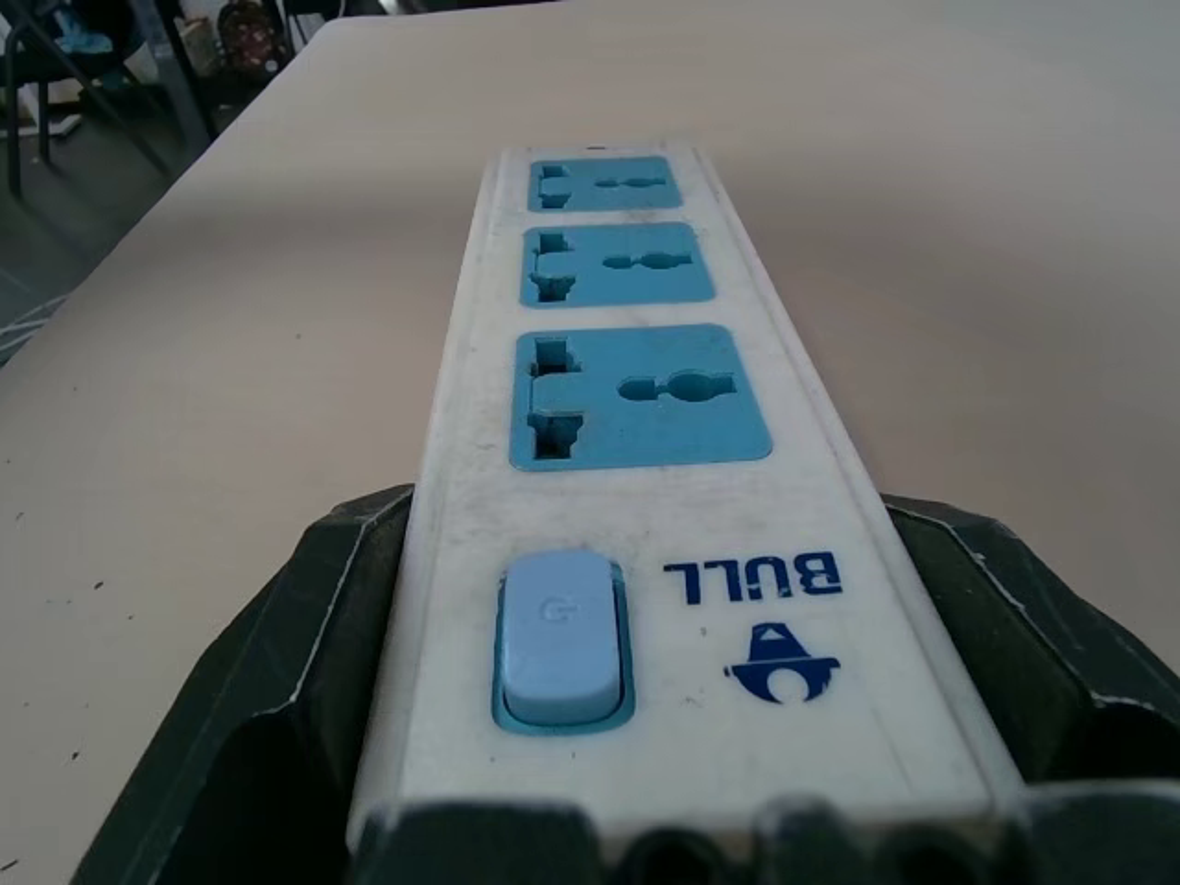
What is the distance between the camera and the grey-blue switch (centimeters)? ~6.7cm
distance camera the power strip
Measure in centimeters. ~8.6cm
Tell me how wide the grey-blue switch is. Measure in centimeters. ~1.1cm
How long is the grey-blue switch physically (centimeters)? ~1.7cm
